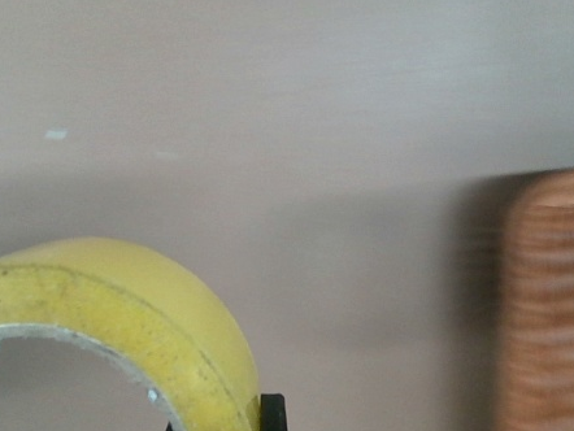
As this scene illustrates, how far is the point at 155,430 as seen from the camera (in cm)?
36.4

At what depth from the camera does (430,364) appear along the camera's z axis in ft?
1.27

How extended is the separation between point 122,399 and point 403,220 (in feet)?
0.80

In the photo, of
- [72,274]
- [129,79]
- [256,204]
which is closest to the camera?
[72,274]

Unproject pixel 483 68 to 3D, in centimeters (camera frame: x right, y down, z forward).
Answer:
(13.5, -10.1, 35.5)

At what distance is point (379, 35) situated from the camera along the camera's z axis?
1.117 ft

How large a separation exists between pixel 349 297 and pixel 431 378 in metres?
0.10

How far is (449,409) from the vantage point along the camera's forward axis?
0.40m

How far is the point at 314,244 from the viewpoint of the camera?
0.36m

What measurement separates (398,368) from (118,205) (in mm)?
239

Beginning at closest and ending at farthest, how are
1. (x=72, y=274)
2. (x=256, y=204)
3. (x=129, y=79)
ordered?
(x=72, y=274) < (x=129, y=79) < (x=256, y=204)

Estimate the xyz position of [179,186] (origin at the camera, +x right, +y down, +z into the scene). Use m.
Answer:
(-0.073, -0.020, 0.338)

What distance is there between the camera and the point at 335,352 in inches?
14.78

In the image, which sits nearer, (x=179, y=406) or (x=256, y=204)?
(x=179, y=406)

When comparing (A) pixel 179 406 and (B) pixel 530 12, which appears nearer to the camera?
(A) pixel 179 406

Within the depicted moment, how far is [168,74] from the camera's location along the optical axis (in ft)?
1.07

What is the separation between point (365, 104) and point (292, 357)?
0.19 meters

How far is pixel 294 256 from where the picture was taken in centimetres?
35.8

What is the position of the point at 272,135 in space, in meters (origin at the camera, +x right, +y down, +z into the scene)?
(-0.010, -0.053, 0.342)

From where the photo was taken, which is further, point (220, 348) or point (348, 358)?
point (348, 358)

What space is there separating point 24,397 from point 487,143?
0.38 metres

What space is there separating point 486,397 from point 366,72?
27.0cm

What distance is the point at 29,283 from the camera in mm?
104
